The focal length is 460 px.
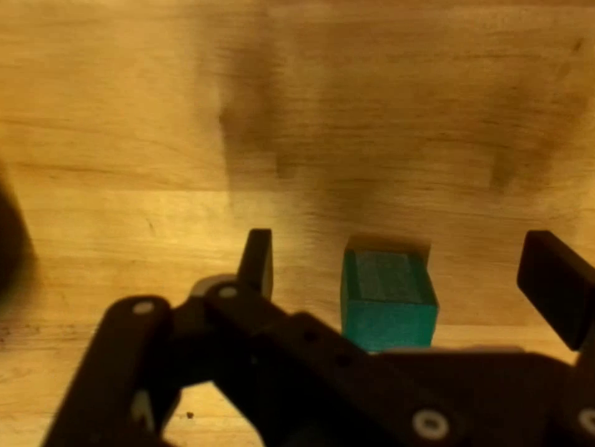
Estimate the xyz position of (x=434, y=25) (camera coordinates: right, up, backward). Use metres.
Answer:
(0.054, 0.077, -0.178)

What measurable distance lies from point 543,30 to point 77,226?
223mm

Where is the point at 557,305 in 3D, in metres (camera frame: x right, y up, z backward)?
(0.079, -0.025, -0.135)

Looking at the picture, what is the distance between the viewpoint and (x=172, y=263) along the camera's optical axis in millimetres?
233

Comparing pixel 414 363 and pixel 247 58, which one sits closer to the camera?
pixel 414 363

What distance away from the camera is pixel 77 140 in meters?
0.208

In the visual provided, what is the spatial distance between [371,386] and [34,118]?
7.68 inches

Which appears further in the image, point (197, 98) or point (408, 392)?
point (197, 98)

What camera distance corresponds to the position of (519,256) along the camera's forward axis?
220mm

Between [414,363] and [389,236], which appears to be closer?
[414,363]

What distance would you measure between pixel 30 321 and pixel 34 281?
2.7 centimetres

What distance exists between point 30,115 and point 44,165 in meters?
0.023

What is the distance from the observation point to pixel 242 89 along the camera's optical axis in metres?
0.193

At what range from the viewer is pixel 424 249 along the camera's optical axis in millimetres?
221

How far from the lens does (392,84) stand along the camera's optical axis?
0.618 feet

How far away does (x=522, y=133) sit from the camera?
0.635ft

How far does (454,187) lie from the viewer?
0.206 m

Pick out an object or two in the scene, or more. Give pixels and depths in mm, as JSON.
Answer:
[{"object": "wooden table", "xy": [120, 236], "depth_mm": 228}, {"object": "green cube", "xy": [389, 311], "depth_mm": 183}]
